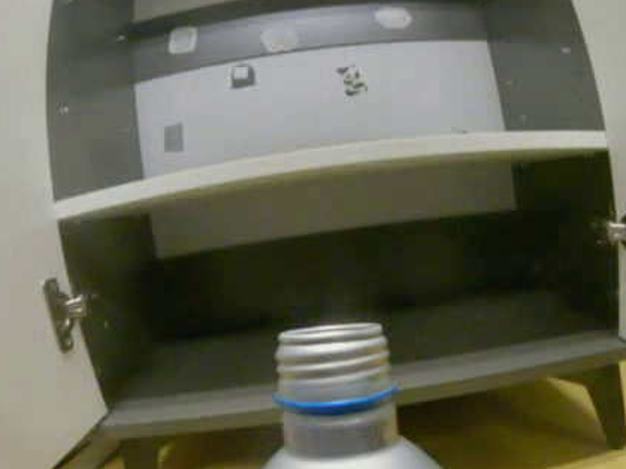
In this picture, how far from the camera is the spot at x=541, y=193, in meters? Around 0.475 meters
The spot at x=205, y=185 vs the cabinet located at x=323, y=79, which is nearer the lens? The spot at x=205, y=185
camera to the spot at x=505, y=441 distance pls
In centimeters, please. Around 38.3 centimeters
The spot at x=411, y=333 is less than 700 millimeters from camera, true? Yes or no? Yes
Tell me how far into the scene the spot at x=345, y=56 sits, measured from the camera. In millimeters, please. Around 597 millimeters
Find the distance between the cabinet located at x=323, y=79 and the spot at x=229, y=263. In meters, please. Around 0.293 meters
